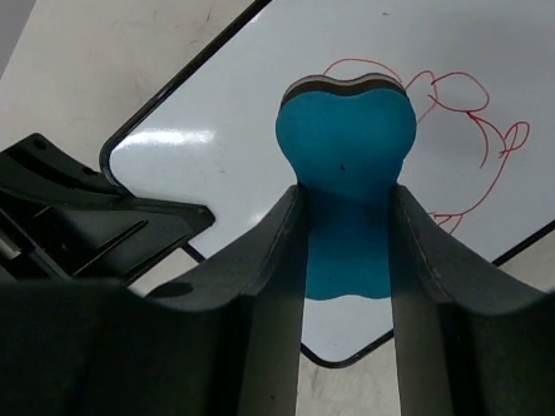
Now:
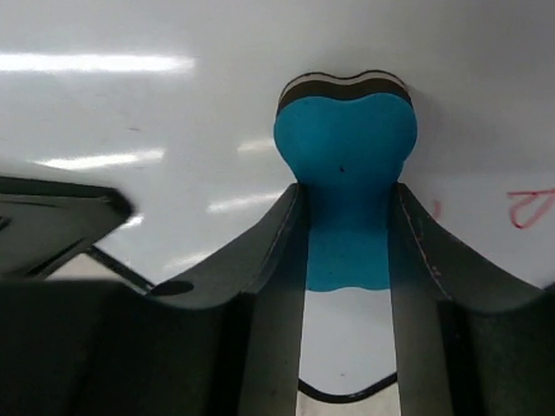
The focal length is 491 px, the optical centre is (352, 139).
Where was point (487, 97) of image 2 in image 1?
[417, 158]
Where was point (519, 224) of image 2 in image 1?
hidden
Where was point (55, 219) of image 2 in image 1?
[170, 232]
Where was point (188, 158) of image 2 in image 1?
[247, 195]
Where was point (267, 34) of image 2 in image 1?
hidden
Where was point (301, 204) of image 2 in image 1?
on the gripper
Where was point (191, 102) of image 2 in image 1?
[251, 163]
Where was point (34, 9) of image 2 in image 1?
[174, 114]
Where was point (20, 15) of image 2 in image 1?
[167, 118]
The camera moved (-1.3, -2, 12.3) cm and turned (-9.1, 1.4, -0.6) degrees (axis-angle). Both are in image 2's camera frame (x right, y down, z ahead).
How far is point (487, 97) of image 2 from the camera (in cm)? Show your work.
Same point in image 1: (417, 158)
Lens distortion: small
Without the rotation = (417, 158) rotated by (9.1, -1.4, 0.6) degrees = (405, 80)
Parallax in x = 405 − 487 = -82 px
Pixels from centre = 405 − 352 = 53 px
Depth = (focal length × move right − pixels from centre × move ahead) ÷ parallax = (491 × (-1.3) − 53 × 12.3) ÷ (-82) = (-638.3 − 651.9) ÷ (-82) = -1290.2 ÷ (-82) = 15.7 cm
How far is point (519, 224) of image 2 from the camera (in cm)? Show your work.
Same point in image 1: hidden, so can't triangulate
Depth ≈ 18.5 cm
